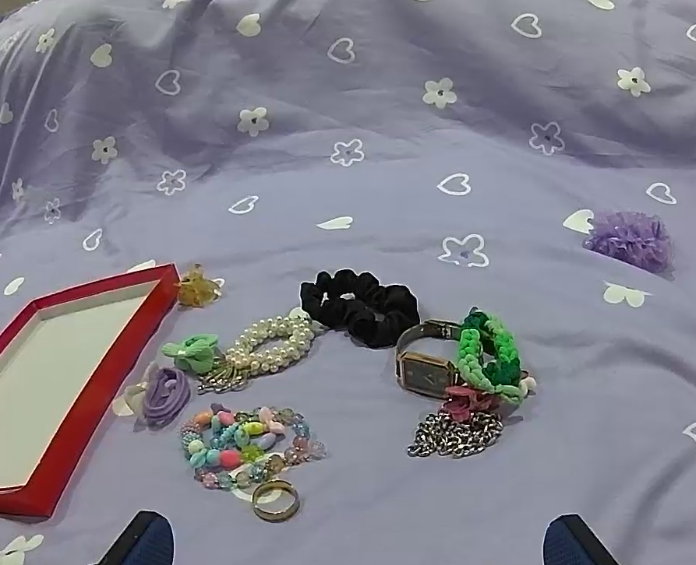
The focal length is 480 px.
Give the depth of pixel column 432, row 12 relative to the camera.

21.6 in

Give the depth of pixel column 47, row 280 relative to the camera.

22.5 in

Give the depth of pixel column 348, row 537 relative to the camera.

7.5 in

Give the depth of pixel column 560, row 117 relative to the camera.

20.1 in

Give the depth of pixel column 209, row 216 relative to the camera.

22.5 in

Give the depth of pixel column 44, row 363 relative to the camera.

16.1 in

